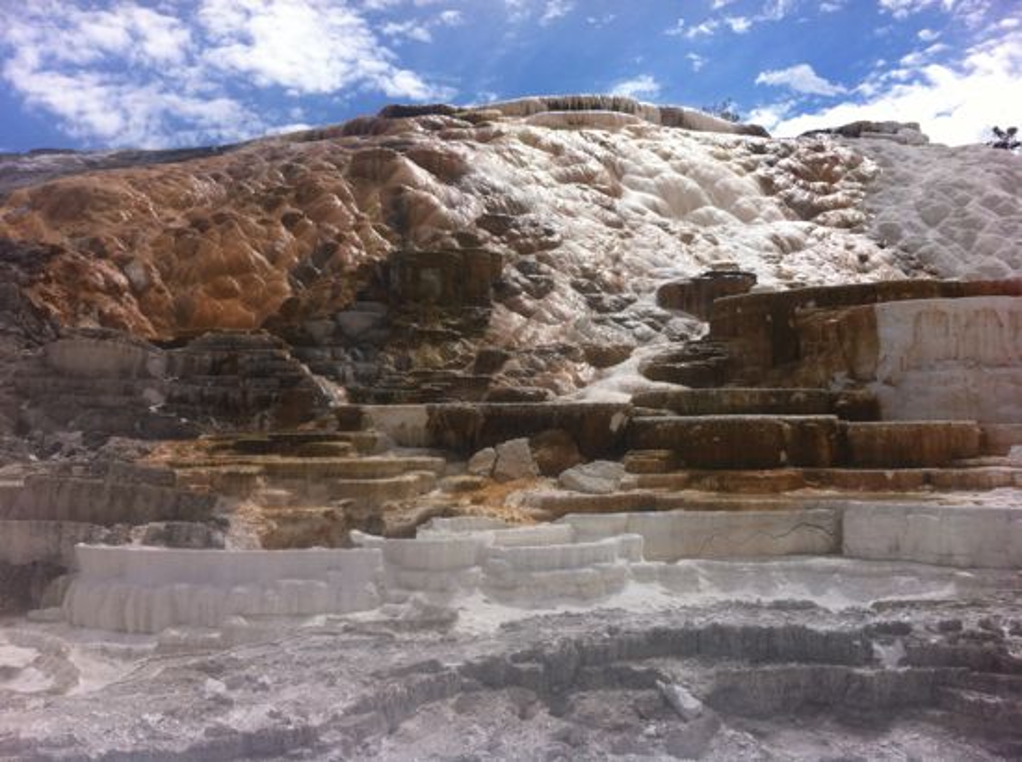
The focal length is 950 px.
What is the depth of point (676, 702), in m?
5.793
